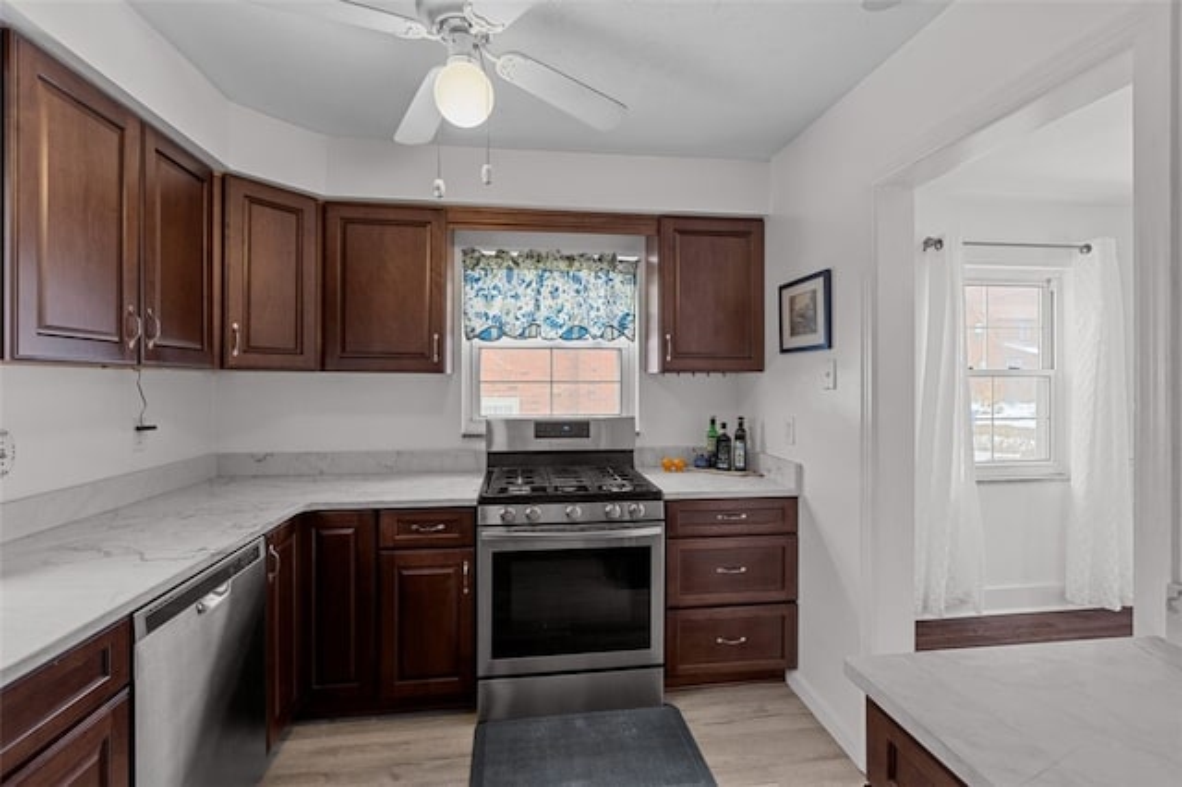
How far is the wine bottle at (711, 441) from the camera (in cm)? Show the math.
Opposite edges: (714, 415), (709, 467)
Actual span ≈ 27.8 cm
Apparent span = sqrt((714 - 709)^2 + (467 - 415)^2) = 52 px
Focal length ≈ 620 px
Distance = focal length * actual span / apparent span = 620 * 27.8 / 52 = 331.5 cm
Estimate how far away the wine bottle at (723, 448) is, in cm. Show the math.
Opposite edges: (723, 422), (723, 470)
Actual span ≈ 25.2 cm
Apparent span = 470 - 422 = 48 px
Distance = focal length * actual span / apparent span = 620 * 25.2 / 48 = 325.5 cm
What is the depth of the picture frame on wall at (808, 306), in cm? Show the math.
Opposite edges: (807, 274), (807, 351)
Actual span ≈ 33.0 cm
Apparent span = 351 - 274 = 77 px
Distance = focal length * actual span / apparent span = 620 * 33.0 / 77 = 265.7 cm
